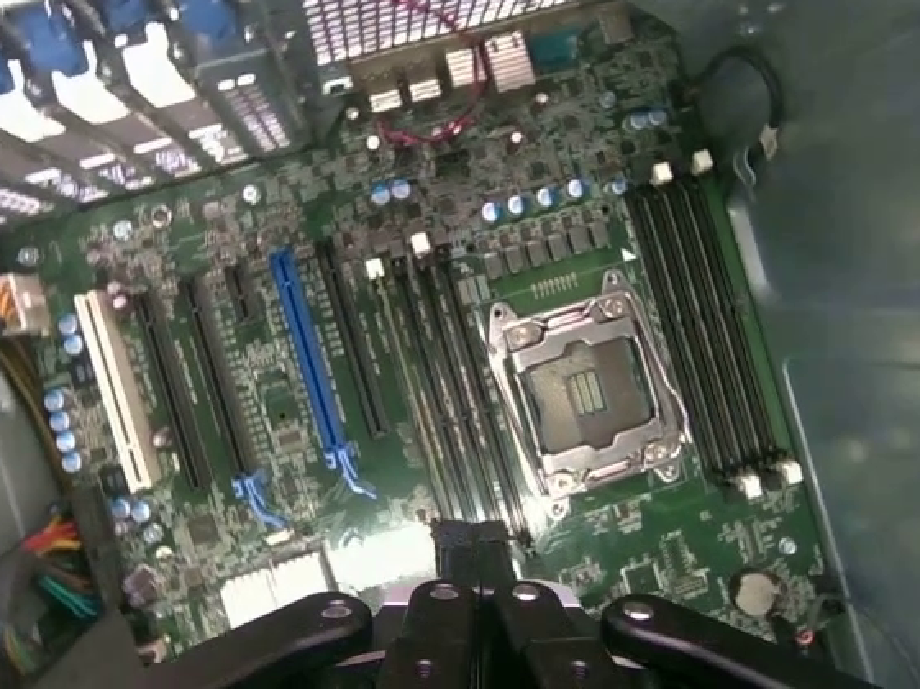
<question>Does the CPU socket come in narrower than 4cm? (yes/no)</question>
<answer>No.</answer>
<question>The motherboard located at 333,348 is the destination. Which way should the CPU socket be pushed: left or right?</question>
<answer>Left.</answer>
